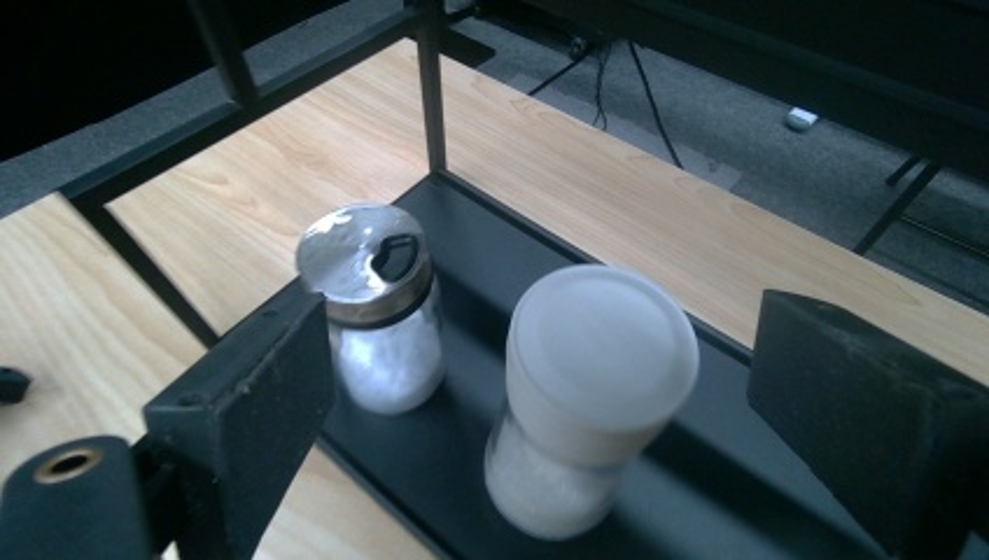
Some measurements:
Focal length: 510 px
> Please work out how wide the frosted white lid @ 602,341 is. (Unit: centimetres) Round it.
5 centimetres
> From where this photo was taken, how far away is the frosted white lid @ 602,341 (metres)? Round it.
0.15 metres
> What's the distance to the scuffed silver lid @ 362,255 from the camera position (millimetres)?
200 millimetres
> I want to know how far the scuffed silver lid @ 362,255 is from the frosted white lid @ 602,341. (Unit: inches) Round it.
4 inches
